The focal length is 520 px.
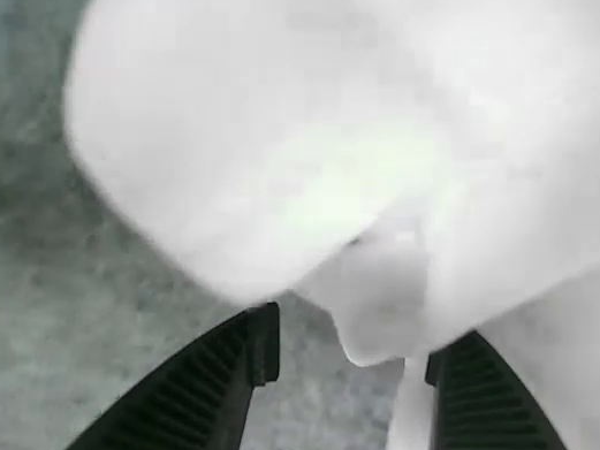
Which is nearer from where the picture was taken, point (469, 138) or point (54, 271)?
point (469, 138)

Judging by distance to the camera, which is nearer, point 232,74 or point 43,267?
point 232,74

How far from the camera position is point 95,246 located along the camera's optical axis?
13.8 cm

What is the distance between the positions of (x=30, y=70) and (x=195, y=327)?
0.252 ft

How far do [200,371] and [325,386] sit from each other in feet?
0.200

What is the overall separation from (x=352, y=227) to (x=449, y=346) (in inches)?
1.42

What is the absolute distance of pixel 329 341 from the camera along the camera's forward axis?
145mm

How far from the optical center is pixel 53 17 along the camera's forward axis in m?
0.107

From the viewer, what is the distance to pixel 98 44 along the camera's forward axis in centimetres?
10.7

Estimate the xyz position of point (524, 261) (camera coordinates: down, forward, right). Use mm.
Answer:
(9, 120, 53)

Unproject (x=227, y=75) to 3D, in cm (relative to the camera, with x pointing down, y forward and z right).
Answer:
(-3.1, 10.7, -1.5)

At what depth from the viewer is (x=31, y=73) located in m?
0.114

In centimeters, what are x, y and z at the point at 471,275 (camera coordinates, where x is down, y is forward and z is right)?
(1.2, 12.4, 4.1)

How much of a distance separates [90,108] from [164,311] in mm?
60

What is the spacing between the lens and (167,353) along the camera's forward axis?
157mm

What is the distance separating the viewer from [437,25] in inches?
3.87

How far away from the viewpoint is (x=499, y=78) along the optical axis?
10.2 centimetres

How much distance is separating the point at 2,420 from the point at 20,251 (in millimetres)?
85

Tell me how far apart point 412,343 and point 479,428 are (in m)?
0.046

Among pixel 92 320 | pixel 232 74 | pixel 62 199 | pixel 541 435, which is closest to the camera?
pixel 541 435

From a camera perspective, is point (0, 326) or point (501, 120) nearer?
point (501, 120)

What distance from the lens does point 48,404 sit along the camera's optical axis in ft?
0.587

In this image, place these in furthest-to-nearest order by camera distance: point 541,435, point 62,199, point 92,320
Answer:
point 92,320 → point 62,199 → point 541,435
